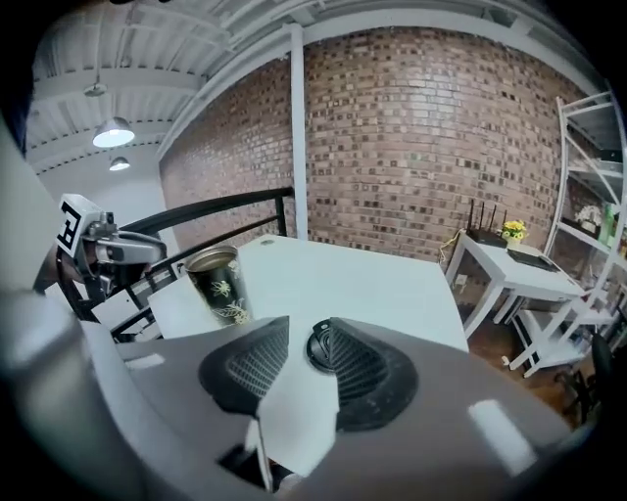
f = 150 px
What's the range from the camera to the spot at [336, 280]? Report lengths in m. Approximately 0.40 meters
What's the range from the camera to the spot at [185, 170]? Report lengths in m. Approximately 2.08 meters
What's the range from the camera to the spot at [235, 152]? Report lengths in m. Approximately 1.39 meters
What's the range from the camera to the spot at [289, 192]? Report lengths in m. Approximately 1.25 meters
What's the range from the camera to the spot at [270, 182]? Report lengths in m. Approximately 1.34 meters
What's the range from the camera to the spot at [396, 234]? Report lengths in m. Approximately 1.00 meters
